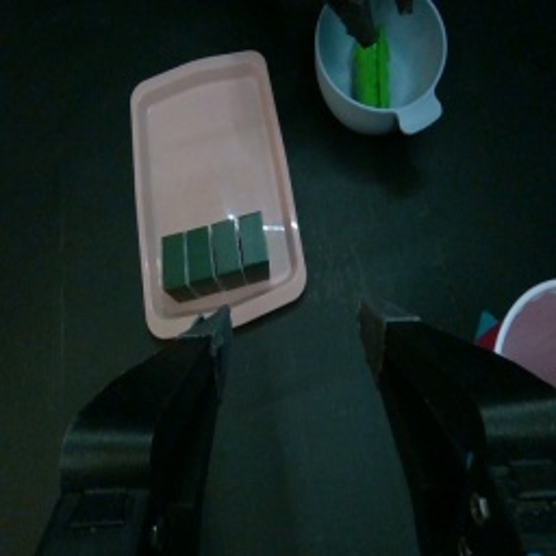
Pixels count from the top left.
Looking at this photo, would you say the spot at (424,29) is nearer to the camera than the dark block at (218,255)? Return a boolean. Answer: false
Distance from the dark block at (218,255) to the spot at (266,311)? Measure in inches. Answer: about 2.3 in
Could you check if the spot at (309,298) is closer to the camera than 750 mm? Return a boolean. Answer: true
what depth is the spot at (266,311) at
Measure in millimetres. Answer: about 308 mm
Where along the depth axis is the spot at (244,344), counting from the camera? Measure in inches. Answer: about 12.2 in
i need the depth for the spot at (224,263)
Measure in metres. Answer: about 0.288 m
